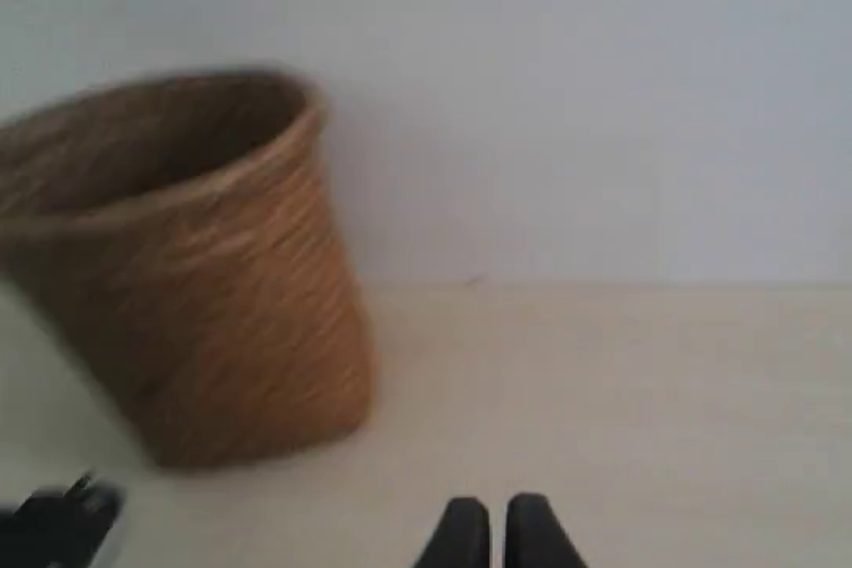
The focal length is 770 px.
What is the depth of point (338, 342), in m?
0.533
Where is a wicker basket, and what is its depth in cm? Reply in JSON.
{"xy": [168, 234], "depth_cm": 41.0}
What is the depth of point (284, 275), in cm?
47.5
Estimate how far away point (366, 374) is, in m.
0.570
